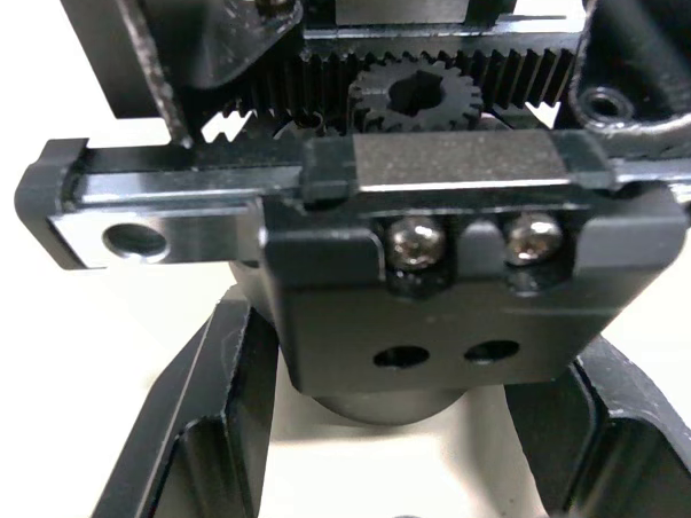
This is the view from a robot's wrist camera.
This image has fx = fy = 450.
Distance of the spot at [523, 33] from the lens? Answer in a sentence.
The distance between the lens and the spot at [523, 33] is 6.4 centimetres.

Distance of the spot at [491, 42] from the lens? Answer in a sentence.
The distance between the lens and the spot at [491, 42] is 6.3 centimetres.

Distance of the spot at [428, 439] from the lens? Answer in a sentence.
The distance between the lens and the spot at [428, 439] is 9.0 centimetres.

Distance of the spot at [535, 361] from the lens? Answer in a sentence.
The distance between the lens and the spot at [535, 361] is 5.6 centimetres.

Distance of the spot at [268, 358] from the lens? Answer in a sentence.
The distance between the lens and the spot at [268, 358] is 7.4 centimetres.

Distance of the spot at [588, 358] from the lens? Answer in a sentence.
The distance between the lens and the spot at [588, 358] is 6.6 centimetres.

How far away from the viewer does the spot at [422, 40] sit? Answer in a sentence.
From the viewpoint of this photo, the spot at [422, 40] is 6.3 centimetres away.

